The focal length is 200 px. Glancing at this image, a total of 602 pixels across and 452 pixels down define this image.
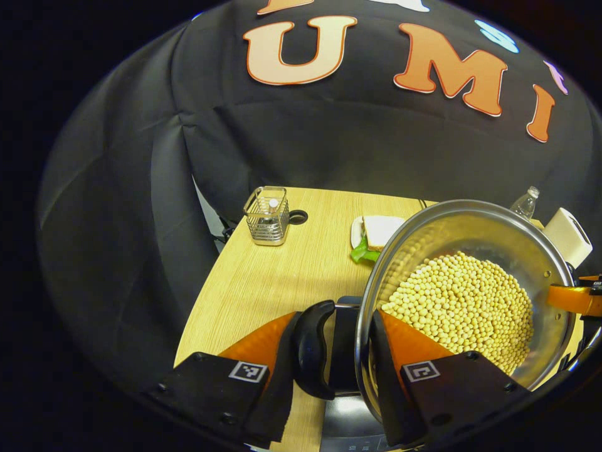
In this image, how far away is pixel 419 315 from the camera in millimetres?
143

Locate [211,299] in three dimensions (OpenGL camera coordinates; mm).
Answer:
(-199, -174, -378)

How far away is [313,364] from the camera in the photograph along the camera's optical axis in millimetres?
91

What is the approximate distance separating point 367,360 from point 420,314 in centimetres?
9.0

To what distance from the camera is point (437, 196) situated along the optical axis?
0.582 metres

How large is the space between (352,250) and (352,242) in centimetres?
3.0

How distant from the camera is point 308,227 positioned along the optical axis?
21.45 inches

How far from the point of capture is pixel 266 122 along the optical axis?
56.1 cm

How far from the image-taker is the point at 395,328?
9.8cm

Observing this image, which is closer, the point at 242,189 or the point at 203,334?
the point at 203,334

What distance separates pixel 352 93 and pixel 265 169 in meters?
0.429

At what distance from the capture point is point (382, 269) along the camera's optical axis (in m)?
0.132

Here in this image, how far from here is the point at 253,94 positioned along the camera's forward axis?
1.589ft

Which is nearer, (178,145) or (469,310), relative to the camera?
(469,310)

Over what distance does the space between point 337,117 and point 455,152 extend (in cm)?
38.7

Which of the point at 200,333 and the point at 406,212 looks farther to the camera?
the point at 406,212

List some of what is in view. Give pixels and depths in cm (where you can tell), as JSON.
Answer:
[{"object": "black induction cooktop", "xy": [347, 417]}, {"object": "sandwich plate", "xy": [374, 233]}, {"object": "steel pot", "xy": [484, 238], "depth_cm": 16.8}, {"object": "wire basket", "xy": [268, 215]}]

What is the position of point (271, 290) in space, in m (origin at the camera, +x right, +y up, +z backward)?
(-0.064, -0.151, -0.394)
